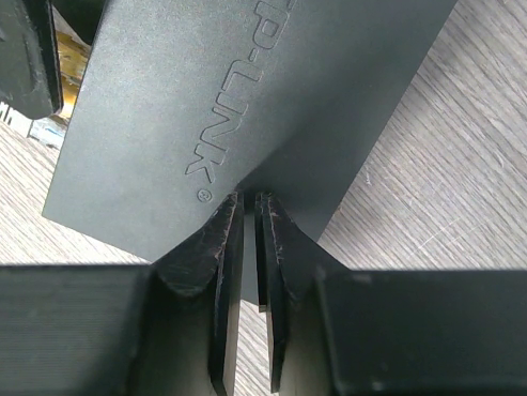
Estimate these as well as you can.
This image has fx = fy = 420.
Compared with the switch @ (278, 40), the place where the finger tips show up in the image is lower.
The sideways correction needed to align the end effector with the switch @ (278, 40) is 9 mm right.
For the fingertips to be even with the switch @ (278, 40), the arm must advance 29 mm.
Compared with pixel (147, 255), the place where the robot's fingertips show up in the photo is higher.
